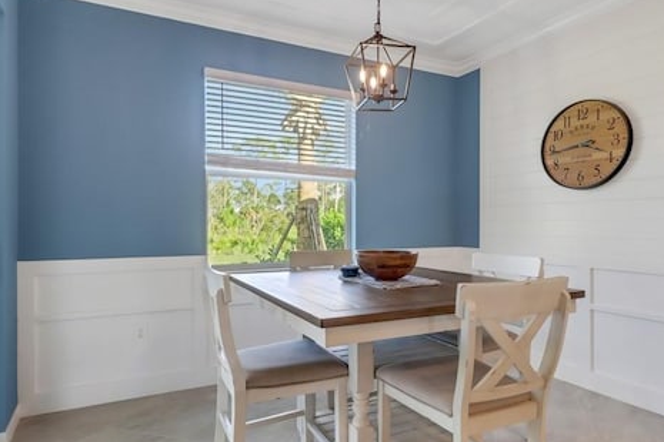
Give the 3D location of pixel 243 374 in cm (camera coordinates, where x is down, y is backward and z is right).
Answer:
(57, -161, -33)

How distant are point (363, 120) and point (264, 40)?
3.21ft

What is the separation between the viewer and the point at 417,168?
4.02 m

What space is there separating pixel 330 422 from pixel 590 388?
188cm

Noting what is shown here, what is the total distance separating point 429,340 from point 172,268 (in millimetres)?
1763

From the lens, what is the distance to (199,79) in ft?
10.3

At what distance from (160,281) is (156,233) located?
33 centimetres

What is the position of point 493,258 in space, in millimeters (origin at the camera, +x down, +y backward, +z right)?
(221, -2543, 929)

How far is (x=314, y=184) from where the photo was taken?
360 centimetres

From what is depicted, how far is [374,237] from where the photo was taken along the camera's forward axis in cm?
377

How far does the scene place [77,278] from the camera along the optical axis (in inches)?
108

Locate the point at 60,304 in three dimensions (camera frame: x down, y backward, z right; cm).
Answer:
(51, -270, -165)

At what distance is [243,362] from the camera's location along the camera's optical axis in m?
1.80

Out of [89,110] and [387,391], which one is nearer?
[387,391]

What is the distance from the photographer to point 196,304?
306cm

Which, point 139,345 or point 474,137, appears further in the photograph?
point 474,137

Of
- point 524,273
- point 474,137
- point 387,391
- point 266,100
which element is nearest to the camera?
point 387,391

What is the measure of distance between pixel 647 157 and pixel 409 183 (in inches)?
69.0

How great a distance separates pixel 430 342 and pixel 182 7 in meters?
2.67

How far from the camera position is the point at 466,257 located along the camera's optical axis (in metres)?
4.08

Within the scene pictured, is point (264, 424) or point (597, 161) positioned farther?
point (597, 161)

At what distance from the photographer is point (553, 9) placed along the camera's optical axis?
3.13 metres

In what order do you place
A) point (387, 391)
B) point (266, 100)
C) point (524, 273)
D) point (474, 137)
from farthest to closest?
1. point (474, 137)
2. point (266, 100)
3. point (524, 273)
4. point (387, 391)
